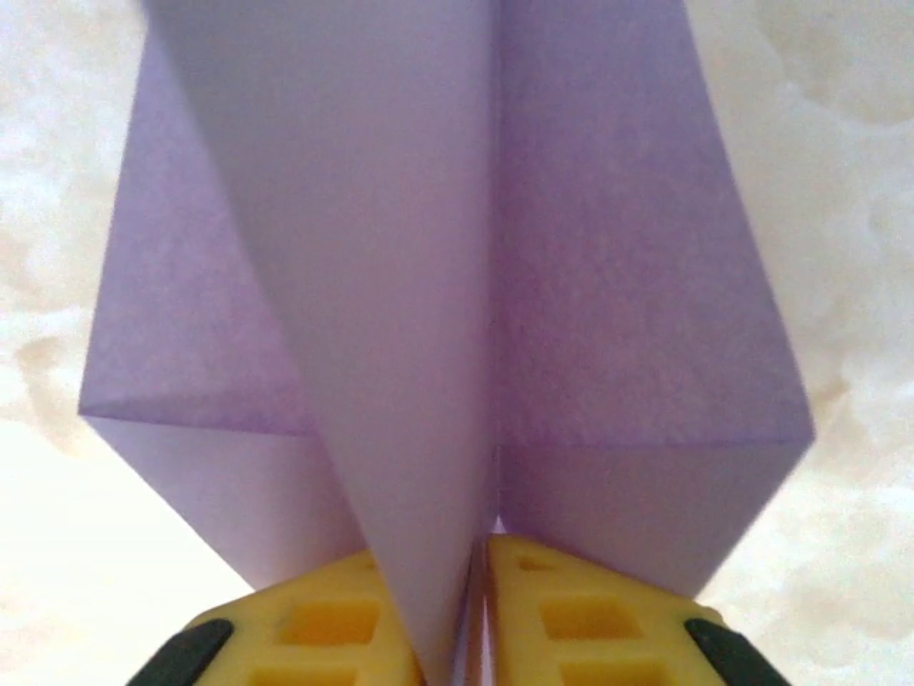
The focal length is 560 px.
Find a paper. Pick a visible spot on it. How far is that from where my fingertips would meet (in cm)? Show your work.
Where the fingertips would meet: at (461, 561), depth ≈ 9.3 cm
Paper: at (537, 285), depth ≈ 9.1 cm
Ahead = object depth - fingertip depth = 9.1 - 9.3 = -0.2 cm
Right of the fingertips ≈ 1.2 cm
Down from the fingertips ≈ -4.6 cm
Straight-line distance = √(ahead² + right² + down²) = √((-0.2)² + 1.2² + (-4.6)²) = 4.8 cm
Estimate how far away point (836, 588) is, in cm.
11.3
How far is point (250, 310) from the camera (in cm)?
8.9
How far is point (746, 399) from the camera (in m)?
0.097
